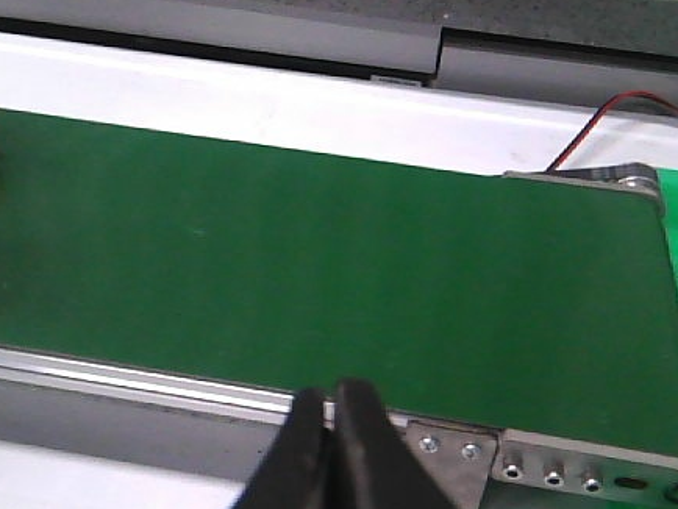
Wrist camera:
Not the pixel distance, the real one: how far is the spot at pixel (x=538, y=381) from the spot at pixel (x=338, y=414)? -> 0.215 m.
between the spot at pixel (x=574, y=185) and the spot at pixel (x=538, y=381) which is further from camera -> The spot at pixel (x=574, y=185).
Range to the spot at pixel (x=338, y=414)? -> 0.101 m.
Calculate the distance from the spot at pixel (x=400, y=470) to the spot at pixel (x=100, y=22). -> 0.562 m.
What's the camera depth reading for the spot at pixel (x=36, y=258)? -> 0.335 m.
